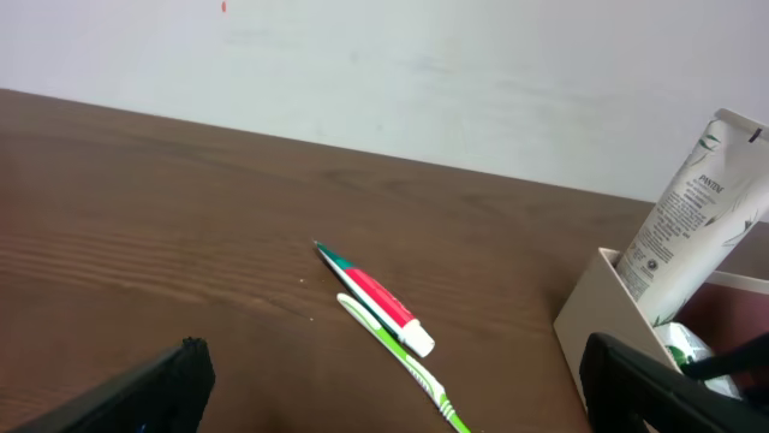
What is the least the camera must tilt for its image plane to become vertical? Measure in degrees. 32
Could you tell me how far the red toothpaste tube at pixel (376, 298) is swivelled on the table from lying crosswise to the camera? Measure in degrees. 45
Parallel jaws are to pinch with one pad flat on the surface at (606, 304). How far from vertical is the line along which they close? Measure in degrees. 90
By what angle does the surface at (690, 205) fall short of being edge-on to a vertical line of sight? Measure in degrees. 10
